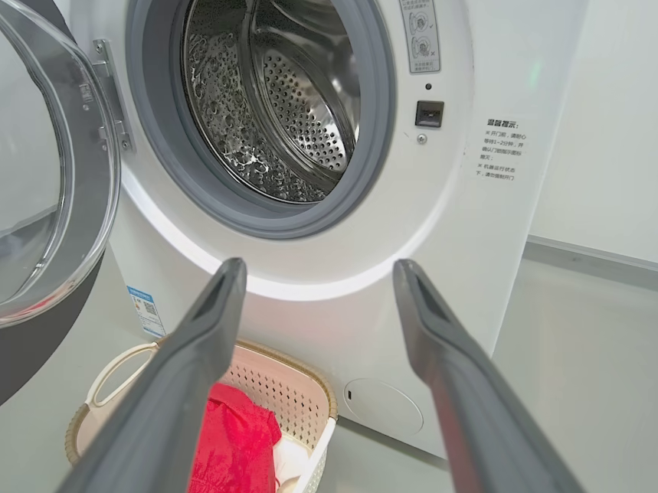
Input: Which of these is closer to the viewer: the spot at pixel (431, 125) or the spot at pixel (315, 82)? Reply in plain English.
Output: When the spot at pixel (431, 125) and the spot at pixel (315, 82) are compared by distance to the camera, the closer is the spot at pixel (431, 125).
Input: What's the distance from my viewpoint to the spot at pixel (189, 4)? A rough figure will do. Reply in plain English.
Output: Relative to the camera, the spot at pixel (189, 4) sits at a depth of 0.45 meters.
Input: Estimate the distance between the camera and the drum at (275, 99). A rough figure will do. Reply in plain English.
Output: The distance between the camera and the drum at (275, 99) comes out to 0.81 meters.
